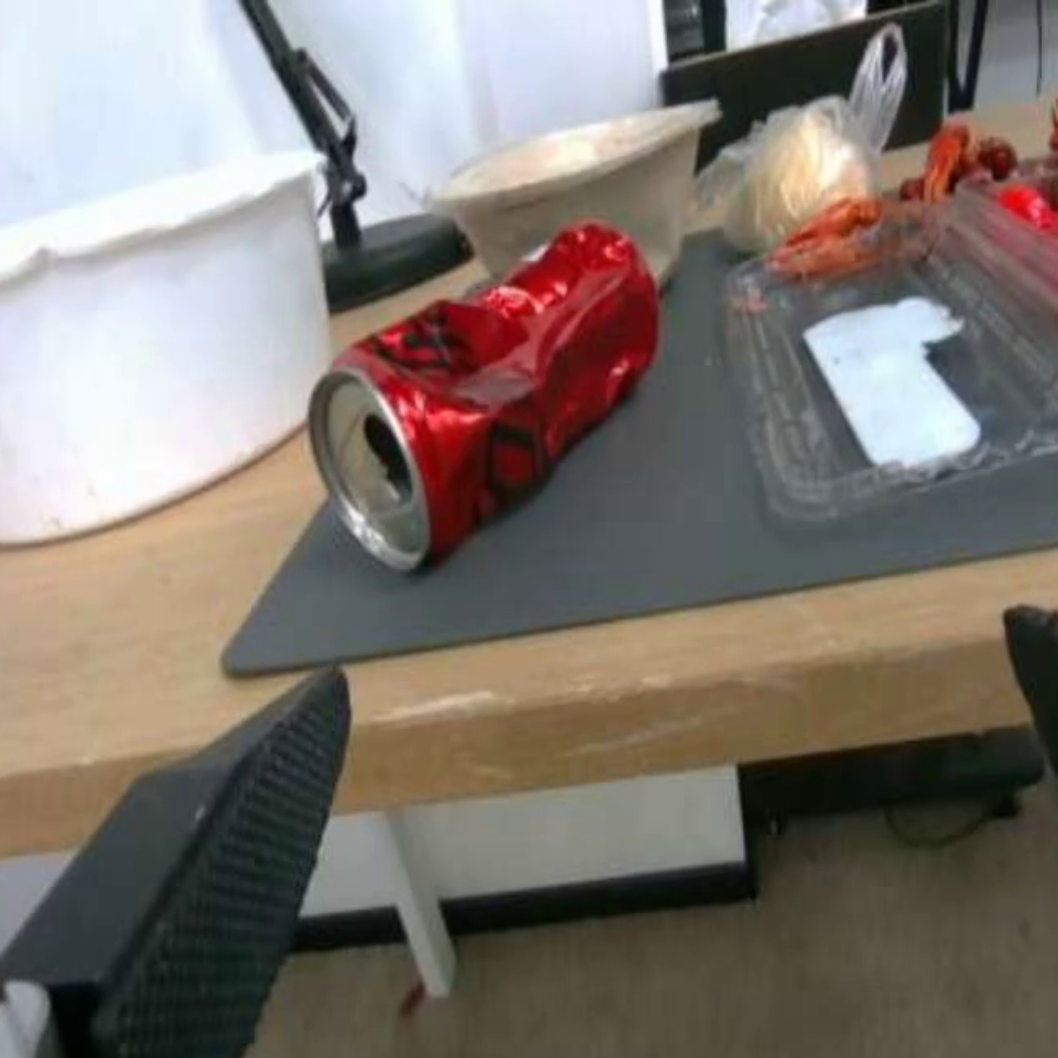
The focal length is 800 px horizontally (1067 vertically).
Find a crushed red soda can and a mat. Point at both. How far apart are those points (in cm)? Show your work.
Crushed red soda can: pixel (484, 409), depth ≈ 25.7 cm
Mat: pixel (674, 540), depth ≈ 25.2 cm
Difference across the image ≈ 6.9 cm
Depth difference = 25.7 - 25.2 = 0.5 cm
Distance = √(difference across the image² + depth difference²) = √(6.9² + 0.5²) = 6.9 cm
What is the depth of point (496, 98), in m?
0.730
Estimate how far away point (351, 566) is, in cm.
28.5
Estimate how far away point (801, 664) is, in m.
0.202
